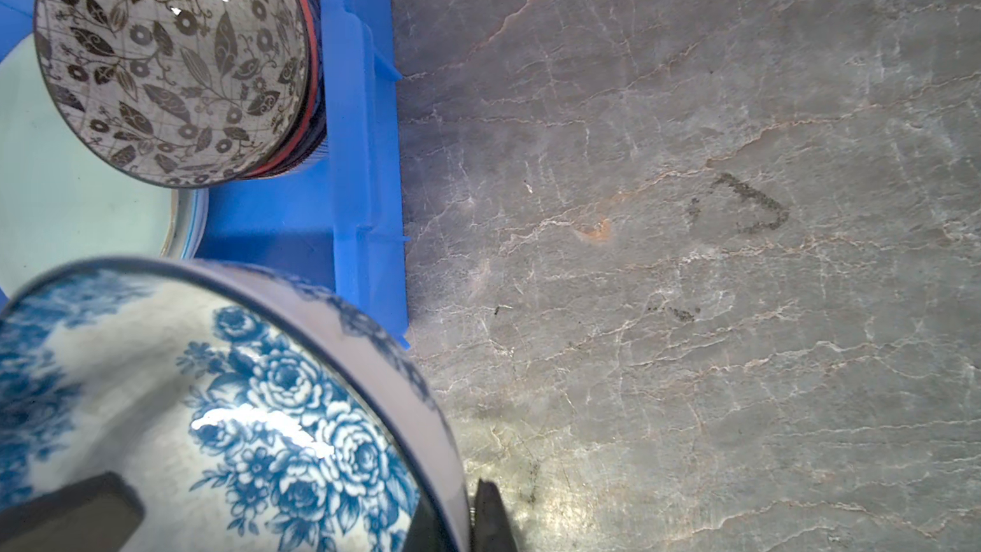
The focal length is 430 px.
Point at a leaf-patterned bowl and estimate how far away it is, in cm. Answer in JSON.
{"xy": [174, 25], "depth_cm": 22.6}
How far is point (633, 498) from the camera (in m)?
0.261
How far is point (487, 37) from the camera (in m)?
0.272
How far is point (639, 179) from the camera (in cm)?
25.3
